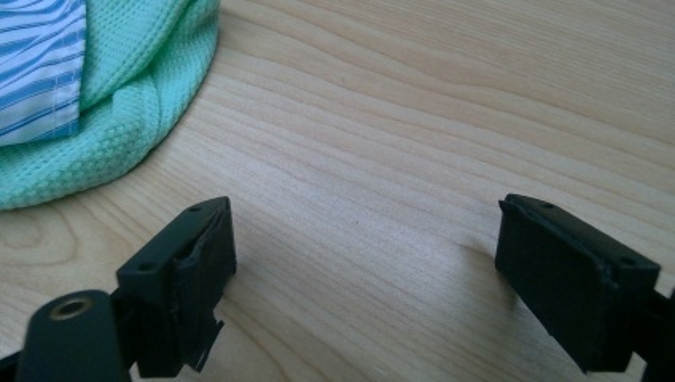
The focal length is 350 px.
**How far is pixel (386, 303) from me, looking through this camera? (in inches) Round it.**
4 in

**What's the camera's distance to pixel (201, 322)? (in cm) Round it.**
7 cm

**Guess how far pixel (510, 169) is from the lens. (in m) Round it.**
0.12 m

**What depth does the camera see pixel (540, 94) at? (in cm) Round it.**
14 cm

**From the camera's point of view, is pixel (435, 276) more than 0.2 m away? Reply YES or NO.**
NO

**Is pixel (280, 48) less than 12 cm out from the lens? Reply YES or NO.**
NO

